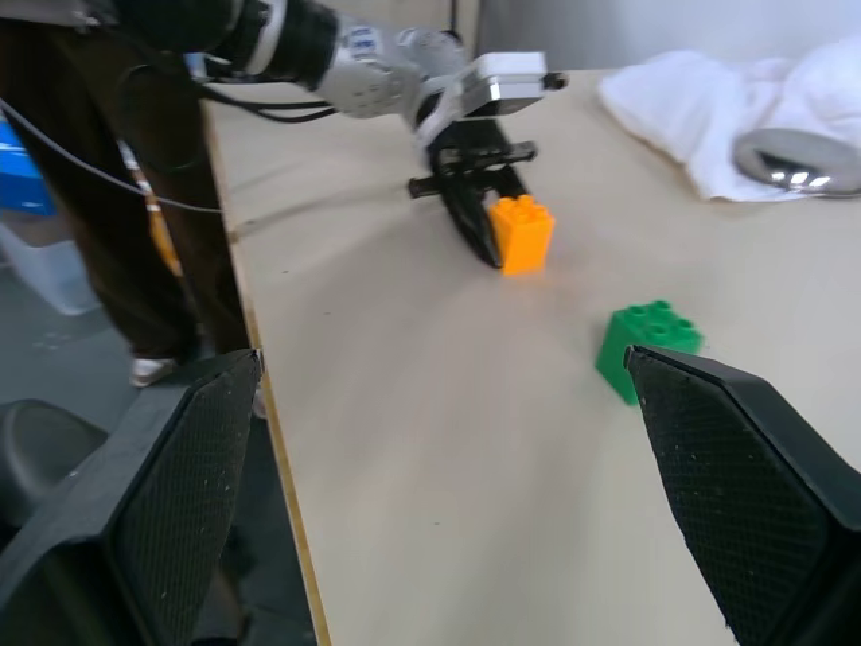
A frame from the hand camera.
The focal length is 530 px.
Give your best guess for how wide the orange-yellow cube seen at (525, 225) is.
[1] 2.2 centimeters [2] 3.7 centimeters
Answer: 2
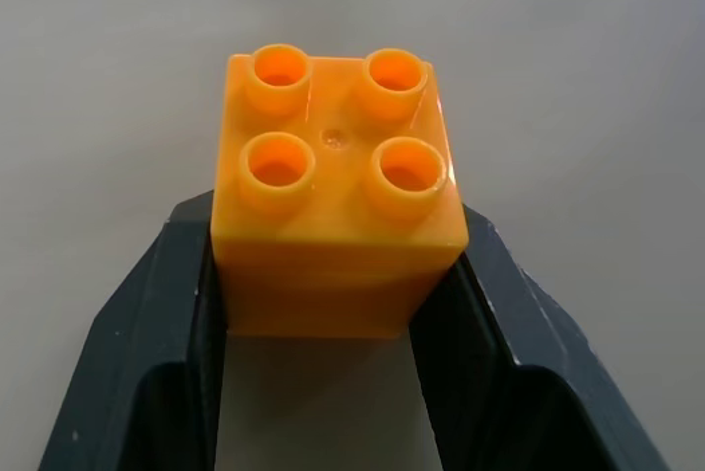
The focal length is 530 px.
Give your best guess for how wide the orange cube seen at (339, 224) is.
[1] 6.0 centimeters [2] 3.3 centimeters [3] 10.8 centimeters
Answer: 2
